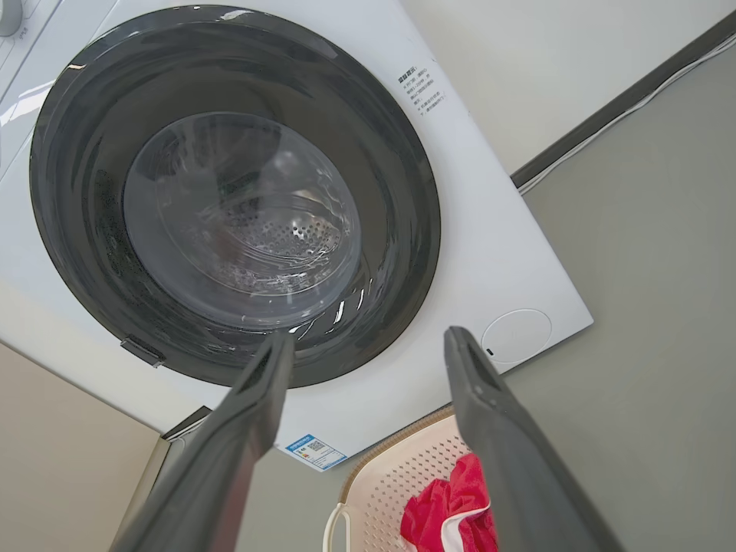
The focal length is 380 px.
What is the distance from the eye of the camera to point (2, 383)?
127.1 centimetres

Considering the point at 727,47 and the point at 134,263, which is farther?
the point at 727,47

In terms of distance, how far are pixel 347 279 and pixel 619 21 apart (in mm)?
969

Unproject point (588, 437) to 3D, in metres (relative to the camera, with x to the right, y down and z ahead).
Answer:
(0.313, 0.229, 0.520)

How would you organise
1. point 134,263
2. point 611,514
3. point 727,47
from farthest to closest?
point 727,47
point 134,263
point 611,514

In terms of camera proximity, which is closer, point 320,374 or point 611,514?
point 611,514

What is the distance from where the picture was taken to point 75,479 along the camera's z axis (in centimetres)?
127.7

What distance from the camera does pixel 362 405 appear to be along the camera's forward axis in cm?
69.5

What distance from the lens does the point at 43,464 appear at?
4.048 ft

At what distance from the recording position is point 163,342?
1.889 ft

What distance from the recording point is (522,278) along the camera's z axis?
574mm

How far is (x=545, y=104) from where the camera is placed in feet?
3.359

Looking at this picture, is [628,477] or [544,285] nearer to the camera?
[628,477]

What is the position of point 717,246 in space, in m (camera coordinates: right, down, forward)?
(0.549, -0.047, 0.591)

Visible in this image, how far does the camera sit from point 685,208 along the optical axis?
0.681m

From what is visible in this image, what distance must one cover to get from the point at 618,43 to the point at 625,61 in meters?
0.054

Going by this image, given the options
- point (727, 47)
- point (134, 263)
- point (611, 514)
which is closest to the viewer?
point (611, 514)

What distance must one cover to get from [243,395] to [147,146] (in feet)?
1.608

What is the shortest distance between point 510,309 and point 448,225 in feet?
0.613

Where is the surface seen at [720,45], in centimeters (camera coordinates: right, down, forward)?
(87.3, -57.3, 94.5)

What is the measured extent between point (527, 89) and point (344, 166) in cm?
76.6

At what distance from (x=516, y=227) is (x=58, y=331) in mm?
1588

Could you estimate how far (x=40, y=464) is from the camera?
1.228m
